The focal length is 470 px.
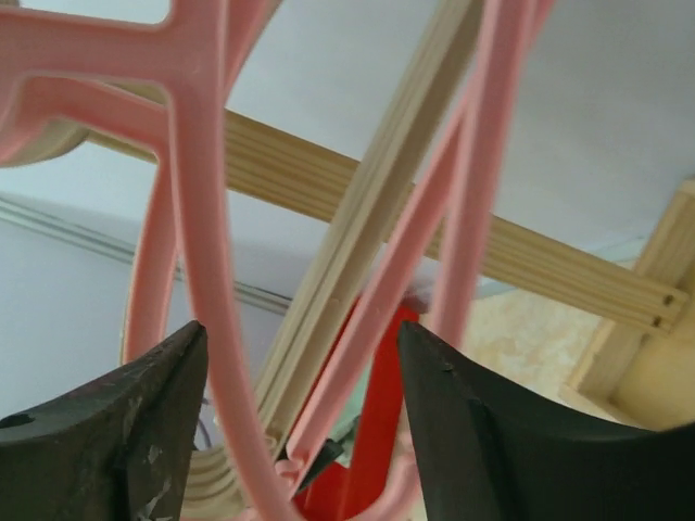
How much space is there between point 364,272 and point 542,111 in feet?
0.86

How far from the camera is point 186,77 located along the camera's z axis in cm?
14.8

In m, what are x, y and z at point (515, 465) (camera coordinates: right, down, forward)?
(0.024, 0.029, 0.067)

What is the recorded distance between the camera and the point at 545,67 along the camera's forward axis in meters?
0.37

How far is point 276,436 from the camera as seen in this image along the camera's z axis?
0.28 metres

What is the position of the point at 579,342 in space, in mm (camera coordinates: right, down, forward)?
(260, 92, 541)

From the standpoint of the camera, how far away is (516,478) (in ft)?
0.22

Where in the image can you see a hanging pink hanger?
(198, 217)

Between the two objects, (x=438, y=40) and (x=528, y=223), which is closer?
(x=438, y=40)

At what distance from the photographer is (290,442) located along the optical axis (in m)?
0.28

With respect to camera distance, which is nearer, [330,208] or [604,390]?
[330,208]

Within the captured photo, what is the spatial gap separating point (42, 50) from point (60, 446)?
0.13 m

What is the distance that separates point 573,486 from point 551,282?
0.37m

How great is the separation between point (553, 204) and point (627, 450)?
53.3cm

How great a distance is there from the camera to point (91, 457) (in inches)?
2.60

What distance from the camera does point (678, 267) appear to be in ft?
1.47

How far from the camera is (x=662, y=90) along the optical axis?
0.37m
